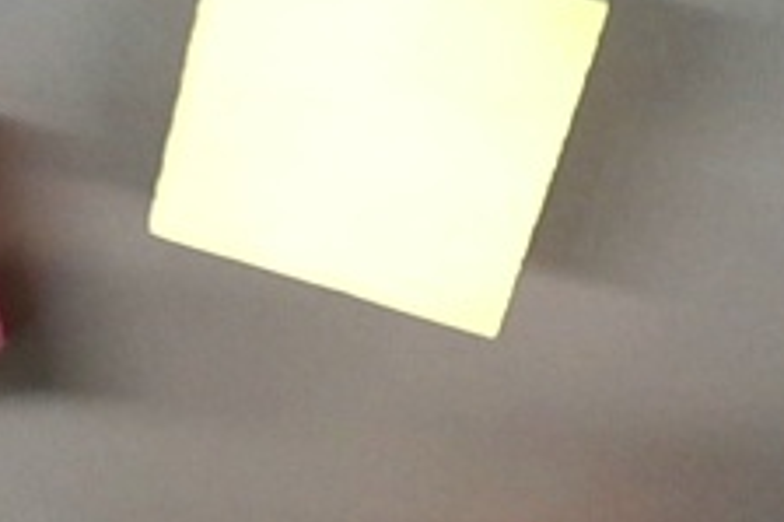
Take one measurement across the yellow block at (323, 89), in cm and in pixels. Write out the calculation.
Actual span ≈ 6.4 cm
Endpoints: (188, 48), (559, 162)
Span in pixels = √((559 - 188)² + (162 - 48)²) = 388 px
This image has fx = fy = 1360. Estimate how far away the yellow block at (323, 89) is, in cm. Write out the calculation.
Distance from the camera = focal length · actual span / span in pixels = 1360 · 6.4 / 388 = 22.4 cm
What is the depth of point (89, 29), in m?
0.28
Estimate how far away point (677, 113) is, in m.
0.28
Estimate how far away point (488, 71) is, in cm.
22.0
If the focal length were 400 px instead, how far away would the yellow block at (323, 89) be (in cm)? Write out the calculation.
Distance from the camera = focal length · actual span / span in pixels = 400 · 6.4 / 388 = 6.6 cm
